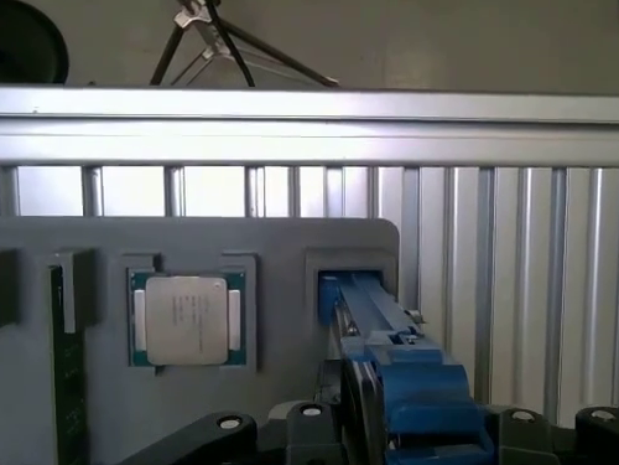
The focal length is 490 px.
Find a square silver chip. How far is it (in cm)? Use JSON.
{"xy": [185, 305], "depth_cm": 22.9}
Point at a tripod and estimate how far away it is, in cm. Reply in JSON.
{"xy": [196, 14], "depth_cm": 68.6}
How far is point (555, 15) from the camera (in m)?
1.093
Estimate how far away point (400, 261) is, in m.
0.257
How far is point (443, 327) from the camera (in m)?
0.260
